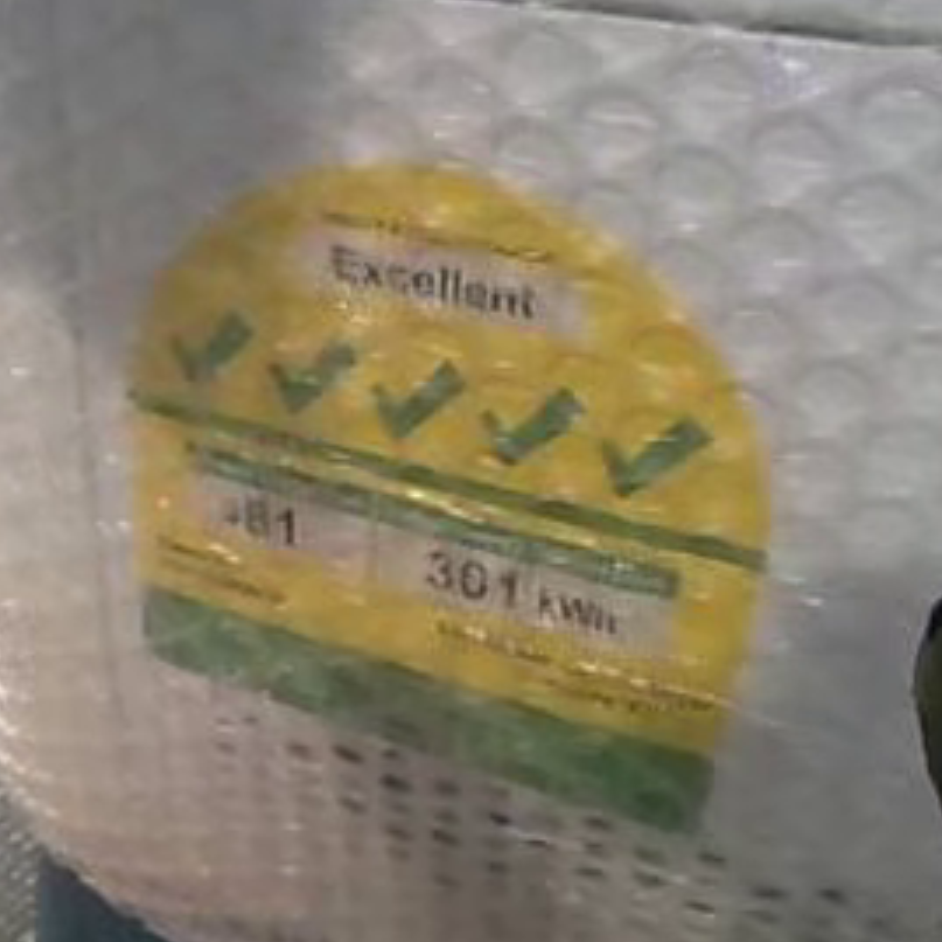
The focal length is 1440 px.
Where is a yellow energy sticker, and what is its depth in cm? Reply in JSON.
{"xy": [439, 471], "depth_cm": 17.1}
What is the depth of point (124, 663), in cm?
21.7
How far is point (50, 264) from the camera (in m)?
0.18
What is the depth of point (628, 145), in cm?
13.8
